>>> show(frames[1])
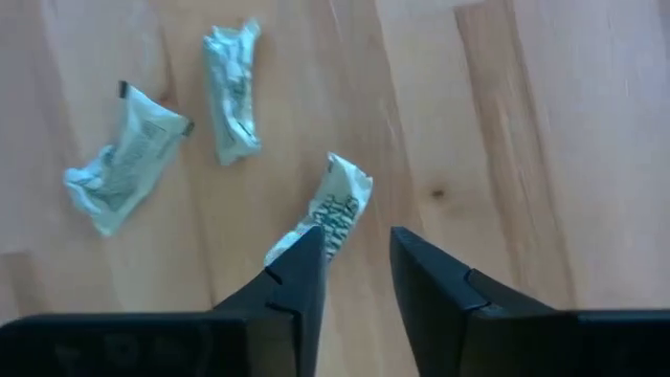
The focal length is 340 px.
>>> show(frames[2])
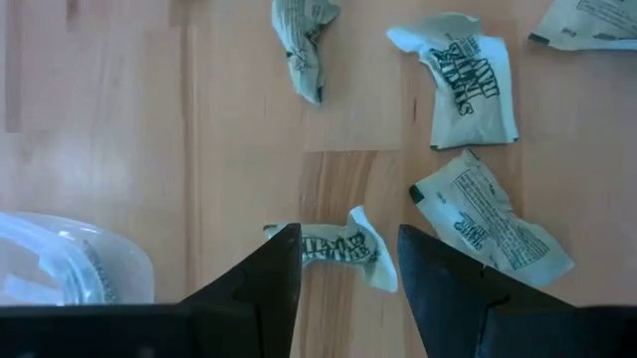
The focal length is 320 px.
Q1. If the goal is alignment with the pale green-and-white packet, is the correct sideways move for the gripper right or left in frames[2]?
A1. right

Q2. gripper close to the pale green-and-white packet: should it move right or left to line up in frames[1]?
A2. left

